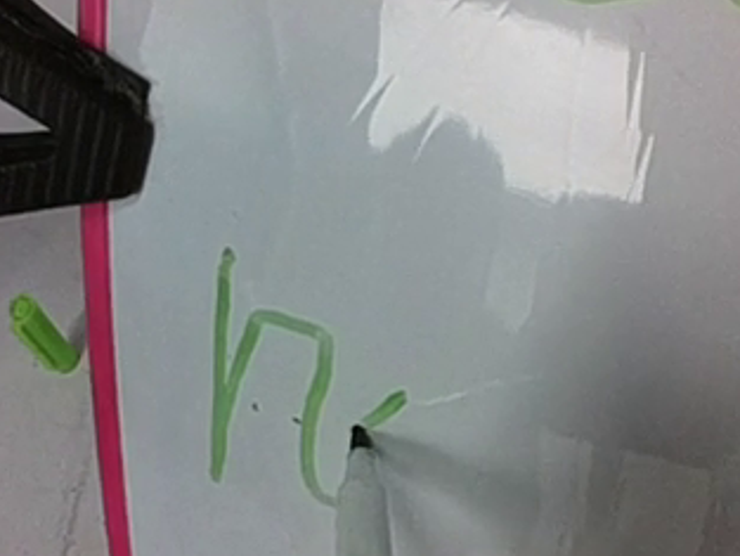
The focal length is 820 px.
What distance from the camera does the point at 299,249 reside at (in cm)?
13.3

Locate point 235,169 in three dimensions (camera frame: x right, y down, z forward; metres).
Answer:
(-0.022, -0.018, 0.133)

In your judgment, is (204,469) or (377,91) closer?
(377,91)

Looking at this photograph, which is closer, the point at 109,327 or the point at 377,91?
the point at 377,91

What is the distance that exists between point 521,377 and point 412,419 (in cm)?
2.1

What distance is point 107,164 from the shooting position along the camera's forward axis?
13.4 centimetres

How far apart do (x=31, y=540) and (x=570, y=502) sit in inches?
8.86

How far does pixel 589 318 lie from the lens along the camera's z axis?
0.118 metres

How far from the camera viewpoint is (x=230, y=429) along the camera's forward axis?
0.490ft

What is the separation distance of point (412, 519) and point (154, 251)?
0.218 ft

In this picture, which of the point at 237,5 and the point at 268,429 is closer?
the point at 237,5

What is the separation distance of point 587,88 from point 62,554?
0.248m

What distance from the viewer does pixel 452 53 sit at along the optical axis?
4.50 inches

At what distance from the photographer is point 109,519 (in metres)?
0.172

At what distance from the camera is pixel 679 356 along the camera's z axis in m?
0.114

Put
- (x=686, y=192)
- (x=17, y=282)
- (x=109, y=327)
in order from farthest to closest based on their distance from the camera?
(x=17, y=282), (x=109, y=327), (x=686, y=192)

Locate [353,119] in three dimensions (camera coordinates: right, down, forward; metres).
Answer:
(-0.003, -0.024, 0.123)

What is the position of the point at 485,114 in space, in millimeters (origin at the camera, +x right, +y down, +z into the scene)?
(17, -24, 115)

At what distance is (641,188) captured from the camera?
0.359 ft

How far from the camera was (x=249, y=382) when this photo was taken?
5.69 inches

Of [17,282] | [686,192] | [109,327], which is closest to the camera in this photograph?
[686,192]

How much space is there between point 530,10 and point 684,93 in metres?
0.024

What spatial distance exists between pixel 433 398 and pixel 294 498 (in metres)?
0.037
